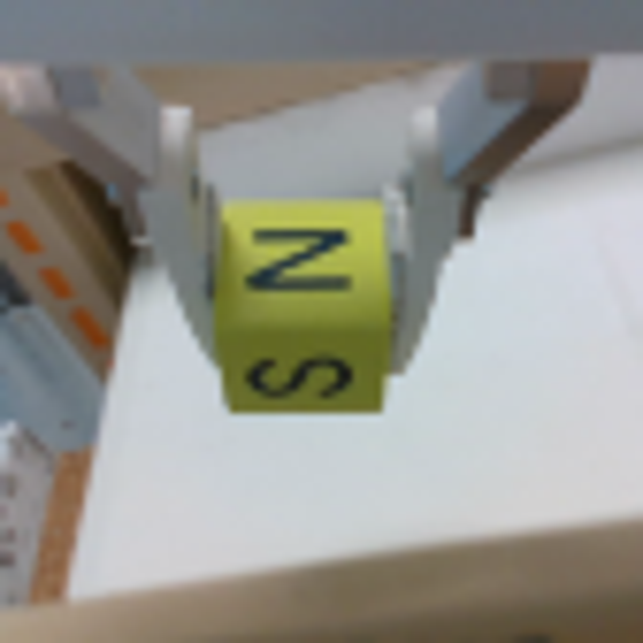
Question: Is the point at 141,524 located more distant from the camera compared to the point at 363,616?
Answer: yes

Question: Estimate the real-world distance between the point at 218,470 and the yellow block located at 302,310.
Answer: around 14.7 centimetres

Question: Work out how far the yellow block located at 302,310 is from the camera's viewpoint.
Answer: around 17.1 centimetres

Question: Find the depth of the point at 264,424.
Answer: around 31.0 centimetres

Question: Are the camera and the point at 218,470 separated by more than 20 centimetres?
Answer: yes

